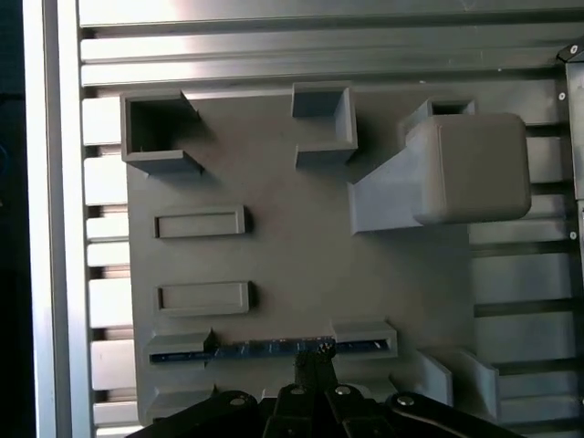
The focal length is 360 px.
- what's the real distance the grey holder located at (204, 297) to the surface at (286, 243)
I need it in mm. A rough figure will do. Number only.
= 60
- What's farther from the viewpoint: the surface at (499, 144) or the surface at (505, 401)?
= surface at (505, 401)
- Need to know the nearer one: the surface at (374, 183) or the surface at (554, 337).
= surface at (374, 183)
